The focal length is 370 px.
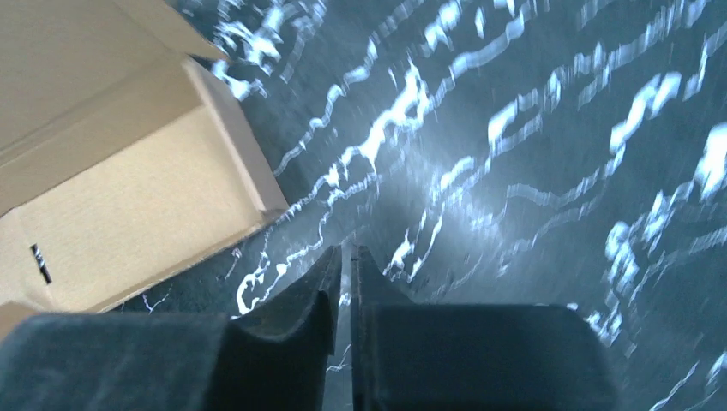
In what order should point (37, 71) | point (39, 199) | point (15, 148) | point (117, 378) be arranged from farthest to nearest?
point (39, 199) > point (15, 148) > point (37, 71) > point (117, 378)

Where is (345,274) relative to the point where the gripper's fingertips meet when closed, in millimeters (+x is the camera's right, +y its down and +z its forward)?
(-4, 24, 91)

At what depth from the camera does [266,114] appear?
0.24 m

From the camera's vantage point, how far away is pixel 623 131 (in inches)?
8.78

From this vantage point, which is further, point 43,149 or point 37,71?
point 43,149

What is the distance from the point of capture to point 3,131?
19.3 centimetres

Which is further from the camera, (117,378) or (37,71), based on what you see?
(37,71)

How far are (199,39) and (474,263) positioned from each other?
20.4 cm

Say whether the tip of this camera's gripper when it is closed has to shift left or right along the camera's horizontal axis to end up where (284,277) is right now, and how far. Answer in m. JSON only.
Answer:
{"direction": "left", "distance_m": 0.045}

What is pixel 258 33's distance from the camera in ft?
0.79

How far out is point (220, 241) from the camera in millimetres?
247

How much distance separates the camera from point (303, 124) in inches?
9.45

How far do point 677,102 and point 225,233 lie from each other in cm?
29.3

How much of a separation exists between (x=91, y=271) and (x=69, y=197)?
54 mm

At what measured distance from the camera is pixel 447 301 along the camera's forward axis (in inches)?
9.27

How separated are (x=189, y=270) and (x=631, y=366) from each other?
0.949ft

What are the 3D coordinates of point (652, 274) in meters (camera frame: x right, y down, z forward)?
(0.176, 0.040, 0.224)

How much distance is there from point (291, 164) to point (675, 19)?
0.813 ft

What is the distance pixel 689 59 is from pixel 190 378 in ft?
0.98

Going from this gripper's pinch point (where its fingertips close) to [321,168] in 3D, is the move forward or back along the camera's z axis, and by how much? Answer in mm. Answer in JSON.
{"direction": "forward", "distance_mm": 91}

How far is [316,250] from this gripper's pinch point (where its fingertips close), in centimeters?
9.6

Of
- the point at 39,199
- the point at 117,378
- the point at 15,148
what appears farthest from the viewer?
the point at 39,199

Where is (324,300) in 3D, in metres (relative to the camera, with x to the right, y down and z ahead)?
(-0.010, 0.022, 0.090)

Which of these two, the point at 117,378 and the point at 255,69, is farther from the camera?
the point at 255,69

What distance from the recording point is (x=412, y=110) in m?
0.23

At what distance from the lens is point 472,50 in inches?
9.03

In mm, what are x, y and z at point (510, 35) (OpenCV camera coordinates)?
(90, -107, 227)
